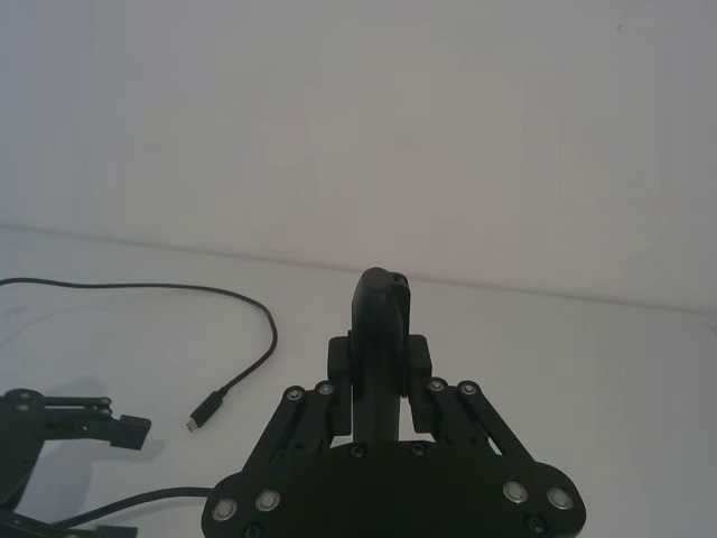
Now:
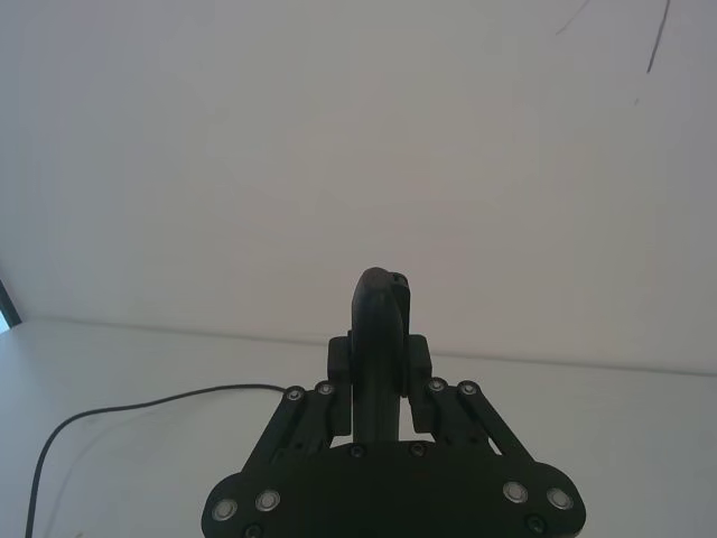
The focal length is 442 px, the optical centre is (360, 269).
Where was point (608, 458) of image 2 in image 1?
[559, 360]
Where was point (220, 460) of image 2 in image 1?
[172, 344]
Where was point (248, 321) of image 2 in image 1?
[204, 229]
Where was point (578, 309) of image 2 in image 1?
[538, 236]
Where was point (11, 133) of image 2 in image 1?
out of view
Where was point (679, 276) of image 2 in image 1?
[633, 208]
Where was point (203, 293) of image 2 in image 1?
[157, 194]
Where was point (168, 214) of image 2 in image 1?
[127, 99]
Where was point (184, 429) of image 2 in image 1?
[132, 318]
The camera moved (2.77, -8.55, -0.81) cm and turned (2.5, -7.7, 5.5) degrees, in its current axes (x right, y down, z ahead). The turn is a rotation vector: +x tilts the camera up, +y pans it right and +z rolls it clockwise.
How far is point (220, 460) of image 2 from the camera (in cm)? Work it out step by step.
In image 1: (172, 344)
Lens distortion: small
Corrected for the turn = (172, 344) rotated by (-2.5, 7.7, -5.5) degrees = (246, 374)
Disparity in y = 374 - 460 = -86 px
Pixels from centre = 374 - 269 = 105 px
Depth = (focal length * move down - pixels from centre * move ahead) / disparity = (442 * (-8.55) - 105 * (-0.81)) / (-86) = (-3779.1 - (-85.05)) / (-86) = -3694.05 / (-86) = 43.0 cm
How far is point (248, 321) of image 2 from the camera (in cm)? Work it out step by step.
In image 1: (204, 229)
Lens distortion: small
Corrected for the turn = (204, 229) rotated by (-2.5, 7.7, -5.5) degrees = (266, 261)
Disparity in y = 261 - 321 = -60 px
Pixels from centre = 261 - 269 = -8 px
Depth = (focal length * move down - pixels from centre * move ahead) / disparity = (442 * (-8.55) - (-8) * (-0.81)) / (-60) = (-3779.1 - 6.48) / (-60) = -3785.58 / (-60) = 63.1 cm
